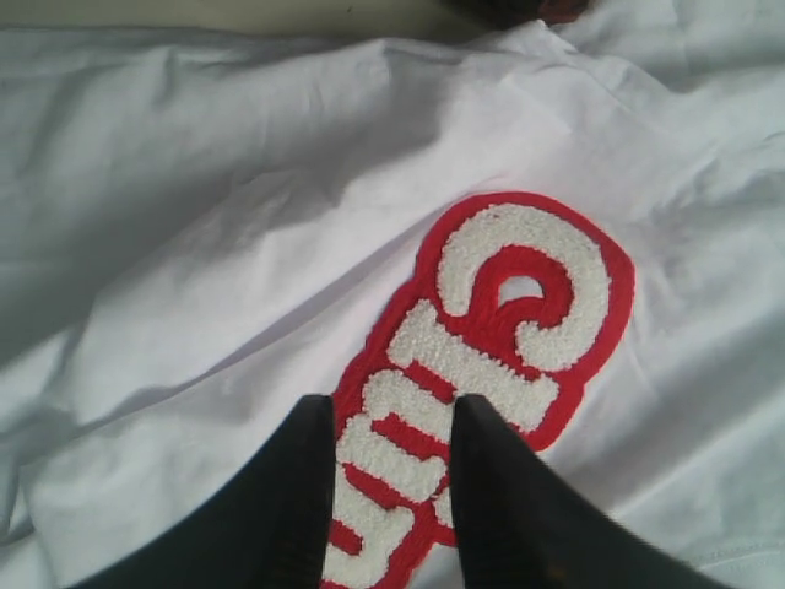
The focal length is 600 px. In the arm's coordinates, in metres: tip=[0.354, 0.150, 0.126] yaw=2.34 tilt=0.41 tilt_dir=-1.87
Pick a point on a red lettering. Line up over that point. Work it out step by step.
Red lettering: pixel (491, 331)
Spot straight below the gripper: (449, 348)
Gap right in the picture ≈ 0.016 m
Gap up in the picture ≈ 0.007 m
Picture right, in the arm's axes = (cos(yaw), sin(yaw)) = (cos(2.34), sin(2.34)) = (-0.696, 0.718)
Picture up, in the arm's axes = (-sin(yaw), cos(yaw)) = (-0.718, -0.696)
Move = gap right × picture right + gap up × picture up = 0.016 × (-0.696, 0.718) + 0.007 × (-0.718, -0.696) = (-0.016, 0.007) m
Goal = tip + move = (0.354, 0.150) + (-0.016, 0.007) = (0.338, 0.157) m
Distance to move = √((-0.016)² + 0.007²) = 0.017 m
Lined up before moving (within 0.02 m)? 0.017 < 0.02, so yes
